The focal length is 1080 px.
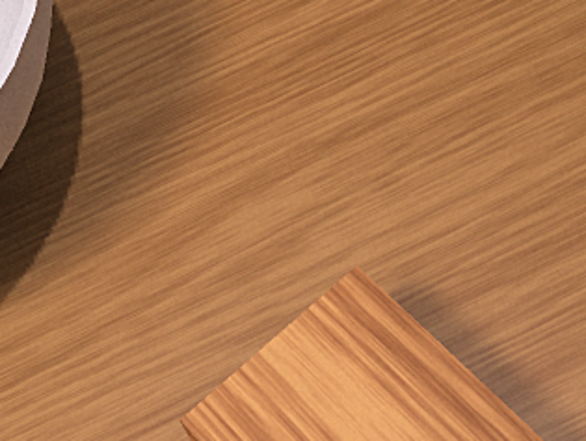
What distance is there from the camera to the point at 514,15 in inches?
12.57

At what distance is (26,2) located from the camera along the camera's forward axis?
24.7 cm

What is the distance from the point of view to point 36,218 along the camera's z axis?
0.986 feet

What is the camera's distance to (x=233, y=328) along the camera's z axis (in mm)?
282

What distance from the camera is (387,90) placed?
0.311 metres

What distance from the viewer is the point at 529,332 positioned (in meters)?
0.277

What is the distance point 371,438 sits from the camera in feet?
0.775

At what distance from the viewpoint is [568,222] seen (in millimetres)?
290
